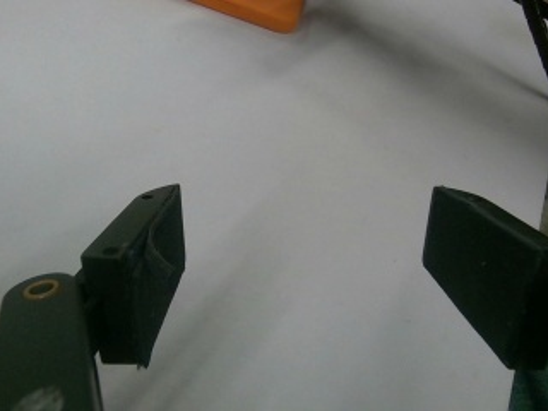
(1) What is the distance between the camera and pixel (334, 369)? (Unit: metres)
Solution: 0.147 metres
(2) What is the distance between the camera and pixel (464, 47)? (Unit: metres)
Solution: 0.345 metres
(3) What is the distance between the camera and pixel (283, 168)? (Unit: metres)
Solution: 0.200 metres
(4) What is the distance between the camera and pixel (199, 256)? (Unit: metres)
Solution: 0.157 metres
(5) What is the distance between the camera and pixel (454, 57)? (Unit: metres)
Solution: 0.329 metres
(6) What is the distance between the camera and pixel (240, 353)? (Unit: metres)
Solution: 0.139 metres
